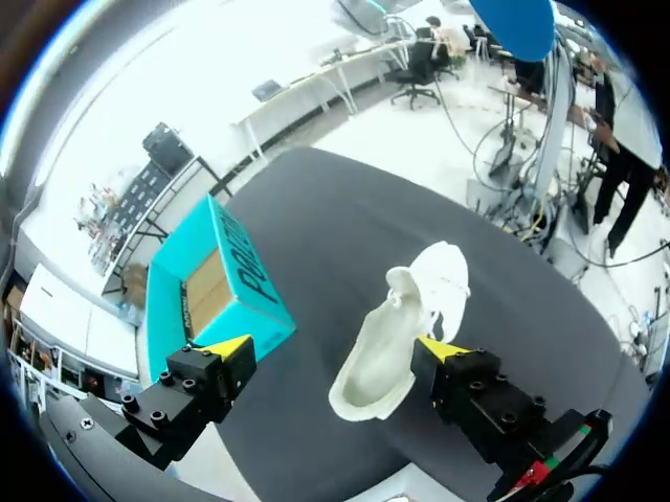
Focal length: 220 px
Say the depth of pixel (251, 384). Give it in cm.
Answer:
Roughly 35.7 centimetres
Roughly how far is pixel (214, 145) from pixel (427, 277) in the actual scene in cm?
Answer:
Roughly 298.6 centimetres
Compute the depth of pixel (427, 277) in camera coordinates. Give it in cm.
Answer:
Roughly 26.0 centimetres
Range to pixel (230, 104) in cm?
Answer:
Roughly 204.0 centimetres
Distance, pixel (517, 325) to pixel (282, 384) in cm?
Answer:
Roughly 40.7 centimetres
I need to know which is nearer the camera, pixel (214, 145) or pixel (364, 75).
Answer:
Pixel (214, 145)
quick q: pixel (282, 384) under 20 centimetres from the cam?
Answer:
Nope
